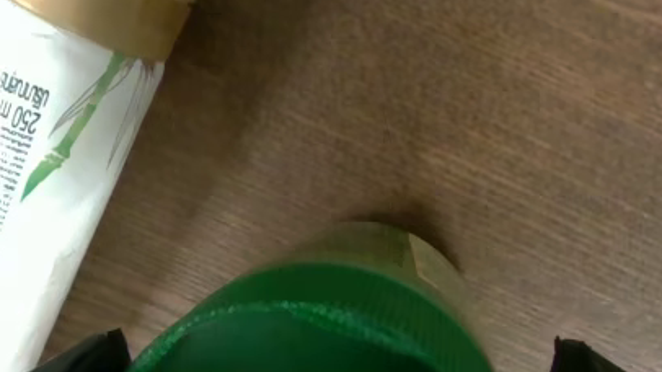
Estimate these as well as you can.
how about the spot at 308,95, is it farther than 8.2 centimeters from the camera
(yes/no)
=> yes
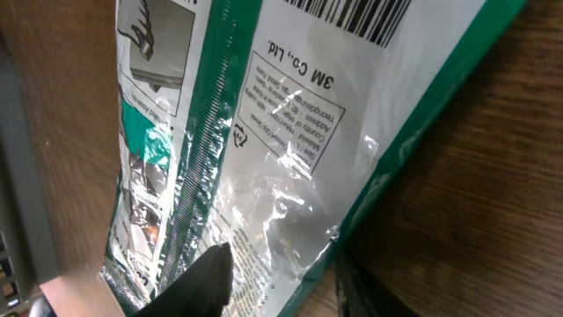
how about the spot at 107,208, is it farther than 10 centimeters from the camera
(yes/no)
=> yes
